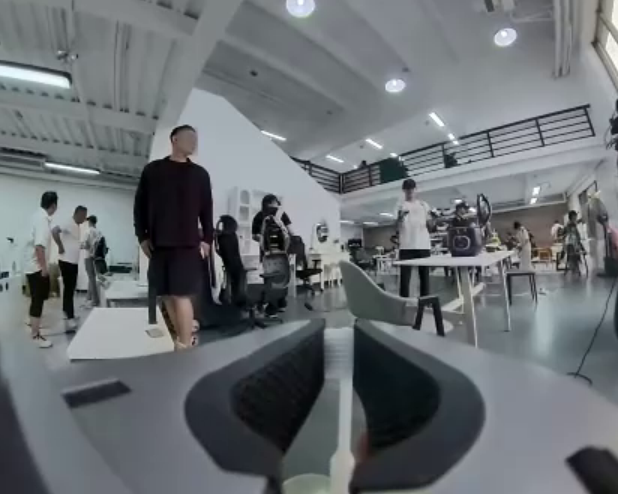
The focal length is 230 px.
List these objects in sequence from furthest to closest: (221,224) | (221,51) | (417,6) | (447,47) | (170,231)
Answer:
(221,51) → (447,47) → (417,6) → (221,224) → (170,231)

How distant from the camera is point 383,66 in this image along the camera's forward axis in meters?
5.025

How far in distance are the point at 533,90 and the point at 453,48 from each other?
236.3 cm

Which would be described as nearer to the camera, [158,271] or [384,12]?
[158,271]

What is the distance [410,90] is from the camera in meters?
5.242

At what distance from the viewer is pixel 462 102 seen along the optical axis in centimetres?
441.7

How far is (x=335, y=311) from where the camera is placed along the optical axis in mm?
3183

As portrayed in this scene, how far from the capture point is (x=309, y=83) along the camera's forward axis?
605.3 centimetres

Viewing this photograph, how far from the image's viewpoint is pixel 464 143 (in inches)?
186.47

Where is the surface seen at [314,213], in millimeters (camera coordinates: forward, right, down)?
(5170, 115, -751)

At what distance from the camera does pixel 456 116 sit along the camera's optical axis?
468.3 centimetres

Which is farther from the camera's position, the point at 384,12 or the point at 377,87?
the point at 377,87

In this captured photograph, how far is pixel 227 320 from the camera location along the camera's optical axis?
2.508 metres

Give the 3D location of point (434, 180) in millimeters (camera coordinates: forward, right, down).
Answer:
(5276, 3323, -1704)

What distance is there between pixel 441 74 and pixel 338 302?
21.340ft

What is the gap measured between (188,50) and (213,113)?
242.6 cm

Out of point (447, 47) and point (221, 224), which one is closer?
point (221, 224)

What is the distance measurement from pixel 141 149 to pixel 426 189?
6.691 meters

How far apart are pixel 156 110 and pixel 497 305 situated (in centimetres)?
524.5

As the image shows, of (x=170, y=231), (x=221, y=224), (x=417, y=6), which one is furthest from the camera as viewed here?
(x=417, y=6)

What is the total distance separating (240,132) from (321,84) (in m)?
4.053

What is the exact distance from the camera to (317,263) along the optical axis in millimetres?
4818

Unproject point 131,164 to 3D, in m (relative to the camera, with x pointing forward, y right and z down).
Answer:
(3.997, -3.760, -1.558)
